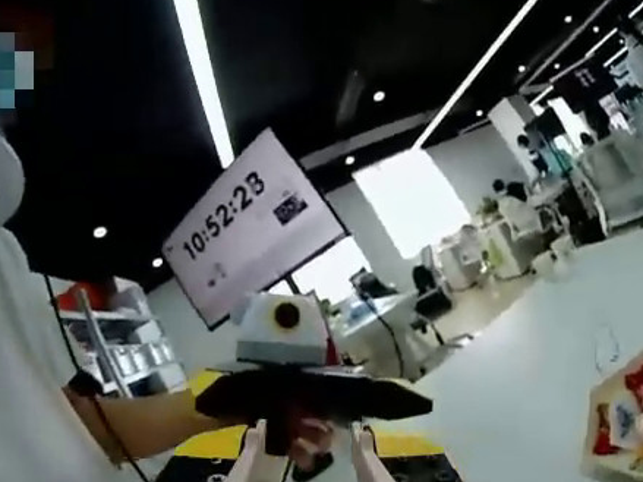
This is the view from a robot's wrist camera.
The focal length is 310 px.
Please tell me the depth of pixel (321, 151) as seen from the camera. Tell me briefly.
Looking through the camera, pixel (321, 151) is about 14.0 feet away.

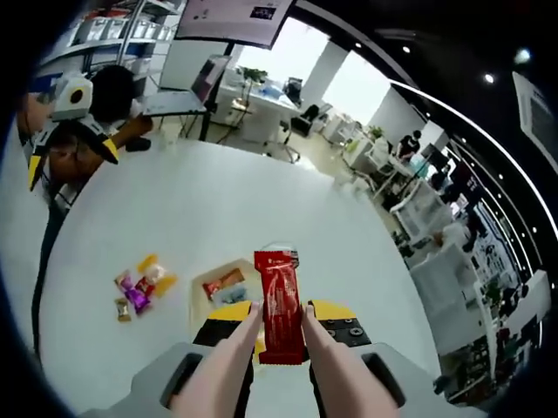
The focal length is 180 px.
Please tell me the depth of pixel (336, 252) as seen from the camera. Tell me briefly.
Looking through the camera, pixel (336, 252) is about 1.8 feet away.

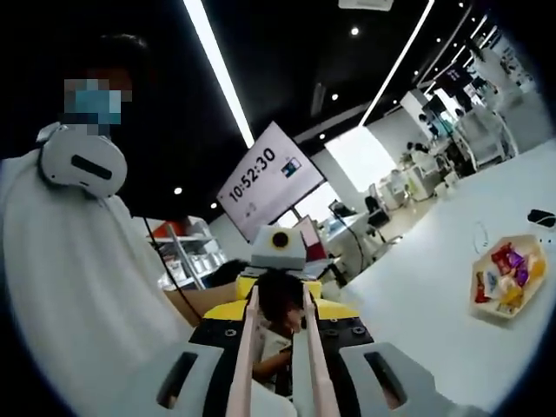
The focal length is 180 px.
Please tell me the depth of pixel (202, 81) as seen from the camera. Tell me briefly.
Looking through the camera, pixel (202, 81) is about 5.6 feet away.

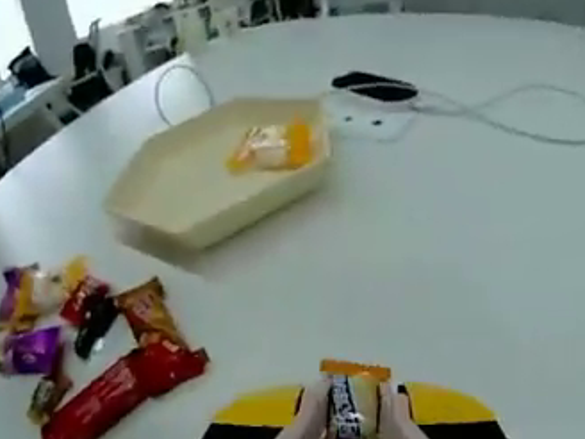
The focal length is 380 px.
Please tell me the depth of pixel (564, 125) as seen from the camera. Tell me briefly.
Looking through the camera, pixel (564, 125) is about 0.9 feet away.

